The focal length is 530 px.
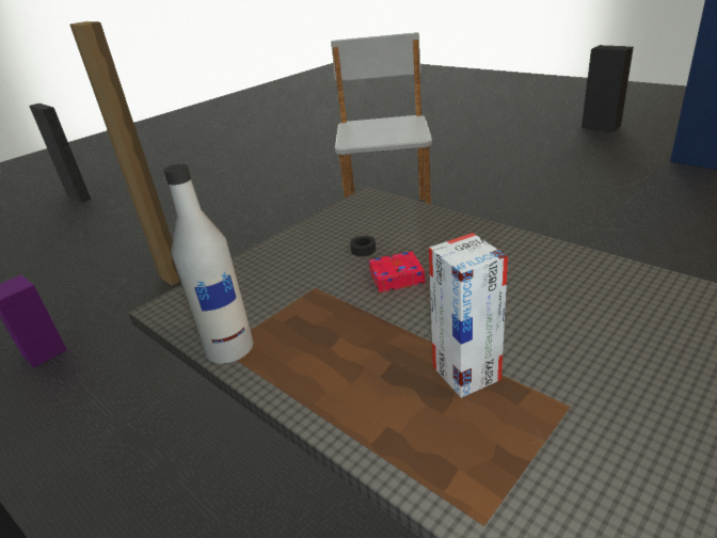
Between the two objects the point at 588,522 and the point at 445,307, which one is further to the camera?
the point at 445,307

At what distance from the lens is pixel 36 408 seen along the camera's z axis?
1.838 m

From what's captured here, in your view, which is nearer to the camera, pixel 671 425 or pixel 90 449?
pixel 671 425

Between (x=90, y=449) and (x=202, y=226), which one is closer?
(x=202, y=226)

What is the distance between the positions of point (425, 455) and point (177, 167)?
479 mm

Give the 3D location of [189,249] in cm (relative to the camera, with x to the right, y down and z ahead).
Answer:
(-22.6, -2.6, 72.4)

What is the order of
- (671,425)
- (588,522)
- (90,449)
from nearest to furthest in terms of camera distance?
1. (588,522)
2. (671,425)
3. (90,449)

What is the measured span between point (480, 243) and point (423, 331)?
0.229 m

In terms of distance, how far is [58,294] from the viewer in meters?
2.465

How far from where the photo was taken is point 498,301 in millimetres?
655

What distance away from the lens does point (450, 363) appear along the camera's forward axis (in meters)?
0.707

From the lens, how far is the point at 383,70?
2583 mm

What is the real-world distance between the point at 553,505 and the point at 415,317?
14.51 inches

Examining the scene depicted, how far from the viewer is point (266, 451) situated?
157.7cm

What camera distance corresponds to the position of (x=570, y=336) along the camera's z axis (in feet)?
2.595

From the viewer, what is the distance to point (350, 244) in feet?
3.485

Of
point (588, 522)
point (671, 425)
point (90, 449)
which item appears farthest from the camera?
point (90, 449)

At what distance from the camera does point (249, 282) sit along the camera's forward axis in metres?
1.016

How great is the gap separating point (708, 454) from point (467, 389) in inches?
11.12

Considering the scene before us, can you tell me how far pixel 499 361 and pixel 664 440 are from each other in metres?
0.210

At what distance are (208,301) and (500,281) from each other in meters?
0.404

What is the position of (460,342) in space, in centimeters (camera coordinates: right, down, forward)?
(12.7, 9.1, 66.1)

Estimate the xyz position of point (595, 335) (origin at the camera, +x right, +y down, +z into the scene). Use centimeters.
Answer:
(35.5, 10.0, 78.7)
